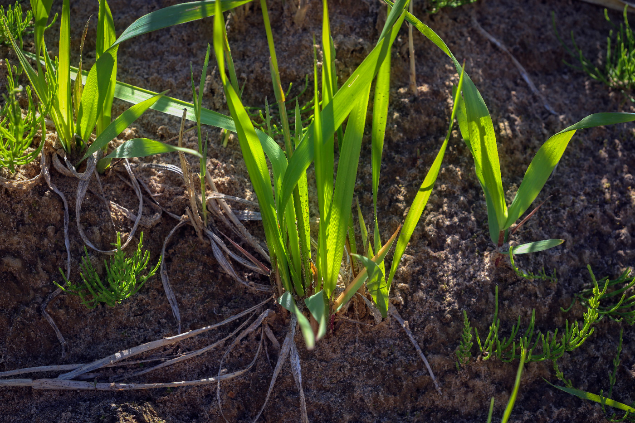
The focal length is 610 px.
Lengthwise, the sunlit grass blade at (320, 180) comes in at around 12.4 cm.
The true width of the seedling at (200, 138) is 0.6 cm.
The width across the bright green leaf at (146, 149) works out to 1.0 cm.
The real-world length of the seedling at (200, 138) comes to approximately 9.7 cm.
